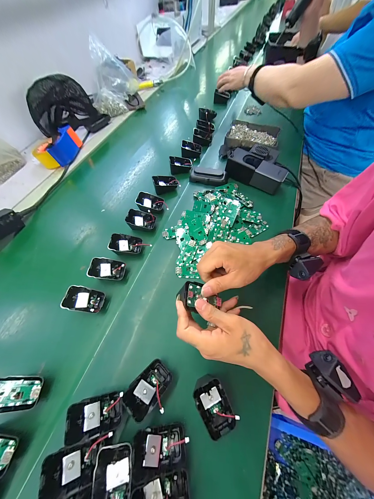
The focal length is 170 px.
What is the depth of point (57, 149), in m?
0.542
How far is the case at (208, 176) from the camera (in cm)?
49.1
